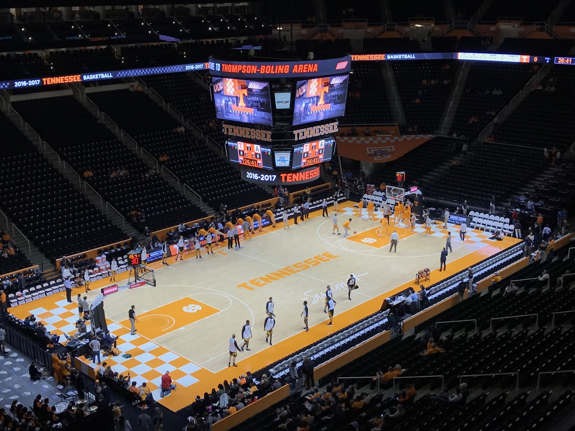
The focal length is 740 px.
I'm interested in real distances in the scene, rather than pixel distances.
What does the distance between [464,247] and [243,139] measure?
41.8 ft

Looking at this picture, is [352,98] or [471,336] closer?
[471,336]

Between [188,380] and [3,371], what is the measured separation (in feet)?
18.2

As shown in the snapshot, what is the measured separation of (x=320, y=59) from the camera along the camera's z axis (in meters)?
24.3

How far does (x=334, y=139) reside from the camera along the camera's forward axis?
1061 inches

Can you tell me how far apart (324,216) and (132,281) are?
12.7m

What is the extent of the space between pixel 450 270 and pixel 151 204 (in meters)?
14.6

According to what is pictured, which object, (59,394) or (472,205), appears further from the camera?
(472,205)

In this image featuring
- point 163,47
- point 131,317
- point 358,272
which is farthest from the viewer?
point 163,47

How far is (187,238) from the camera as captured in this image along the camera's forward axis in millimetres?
34121

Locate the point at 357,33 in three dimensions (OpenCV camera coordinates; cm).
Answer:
(479, -1244, 5036)

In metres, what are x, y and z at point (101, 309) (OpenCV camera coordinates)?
(-5.99, 3.05, 23.54)

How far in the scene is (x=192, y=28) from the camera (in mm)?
45865

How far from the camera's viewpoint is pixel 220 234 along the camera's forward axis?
34.5 metres

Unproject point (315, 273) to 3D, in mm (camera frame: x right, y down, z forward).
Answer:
(1139, 2381, 30098)

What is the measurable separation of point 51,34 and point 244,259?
1813cm

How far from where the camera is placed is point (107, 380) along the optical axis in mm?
20742

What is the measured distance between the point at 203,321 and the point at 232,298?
2.22m

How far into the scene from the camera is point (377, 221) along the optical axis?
37.5 m

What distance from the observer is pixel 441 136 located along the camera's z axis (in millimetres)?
44497

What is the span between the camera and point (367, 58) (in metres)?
47.1

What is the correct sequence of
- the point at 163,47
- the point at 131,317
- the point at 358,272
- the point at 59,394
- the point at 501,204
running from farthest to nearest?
the point at 163,47 → the point at 501,204 → the point at 358,272 → the point at 131,317 → the point at 59,394

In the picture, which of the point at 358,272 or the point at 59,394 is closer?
the point at 59,394
